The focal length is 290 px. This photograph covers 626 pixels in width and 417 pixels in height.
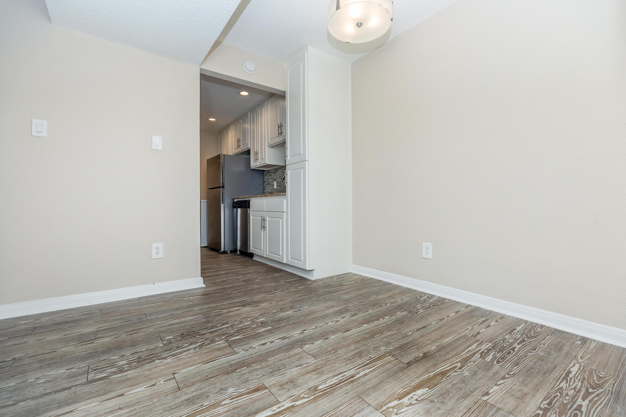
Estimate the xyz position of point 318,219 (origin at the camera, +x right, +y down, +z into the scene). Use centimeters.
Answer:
(6, 11, 283)

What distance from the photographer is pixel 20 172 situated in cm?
189

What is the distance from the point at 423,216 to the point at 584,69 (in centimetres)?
128

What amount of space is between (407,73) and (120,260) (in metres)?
2.77

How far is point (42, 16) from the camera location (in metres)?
1.94

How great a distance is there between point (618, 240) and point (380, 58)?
2.21m

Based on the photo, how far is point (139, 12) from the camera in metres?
1.84

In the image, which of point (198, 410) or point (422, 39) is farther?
point (422, 39)

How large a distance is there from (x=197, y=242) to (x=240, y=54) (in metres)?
1.84

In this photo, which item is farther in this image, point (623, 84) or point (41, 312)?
point (41, 312)

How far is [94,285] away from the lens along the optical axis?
2.12 metres

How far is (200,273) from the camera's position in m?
2.57

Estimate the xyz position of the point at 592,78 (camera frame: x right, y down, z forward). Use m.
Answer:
(1.50, -0.70, 1.57)

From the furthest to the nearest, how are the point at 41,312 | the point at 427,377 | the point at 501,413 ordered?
the point at 41,312
the point at 427,377
the point at 501,413

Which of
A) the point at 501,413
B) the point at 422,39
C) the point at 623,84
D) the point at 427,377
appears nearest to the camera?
the point at 501,413

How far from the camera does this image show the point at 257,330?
165 centimetres

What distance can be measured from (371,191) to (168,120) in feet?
6.25

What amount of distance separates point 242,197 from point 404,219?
244cm

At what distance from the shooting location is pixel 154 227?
237 cm

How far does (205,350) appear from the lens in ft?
4.66

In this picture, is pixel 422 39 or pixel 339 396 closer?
pixel 339 396

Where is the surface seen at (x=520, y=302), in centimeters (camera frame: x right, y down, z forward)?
(130, 59, 183)

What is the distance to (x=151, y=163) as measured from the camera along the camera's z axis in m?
2.36
